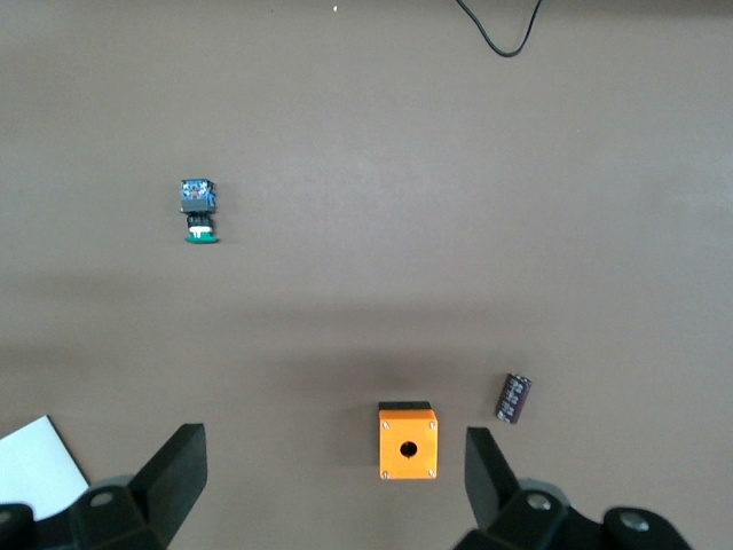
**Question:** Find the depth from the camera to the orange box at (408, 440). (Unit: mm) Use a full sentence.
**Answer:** From the viewpoint of this photo, the orange box at (408, 440) is 553 mm away.

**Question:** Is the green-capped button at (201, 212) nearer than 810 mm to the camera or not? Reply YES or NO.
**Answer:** YES.

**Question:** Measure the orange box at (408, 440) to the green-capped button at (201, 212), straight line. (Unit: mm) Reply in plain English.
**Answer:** Straight-line distance, the orange box at (408, 440) to the green-capped button at (201, 212): 387 mm.

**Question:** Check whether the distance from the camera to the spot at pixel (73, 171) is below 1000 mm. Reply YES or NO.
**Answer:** YES.

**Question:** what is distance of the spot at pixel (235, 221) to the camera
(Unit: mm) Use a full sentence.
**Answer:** The range from the camera to the spot at pixel (235, 221) is 584 mm.

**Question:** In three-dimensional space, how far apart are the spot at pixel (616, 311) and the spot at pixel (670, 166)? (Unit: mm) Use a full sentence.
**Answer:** The real-world distance between the spot at pixel (616, 311) and the spot at pixel (670, 166) is approximately 205 mm.

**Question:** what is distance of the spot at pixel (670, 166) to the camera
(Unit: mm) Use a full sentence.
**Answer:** From the lens, the spot at pixel (670, 166) is about 588 mm away.

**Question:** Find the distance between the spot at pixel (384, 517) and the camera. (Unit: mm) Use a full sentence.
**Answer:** The camera is separated from the spot at pixel (384, 517) by 630 mm.

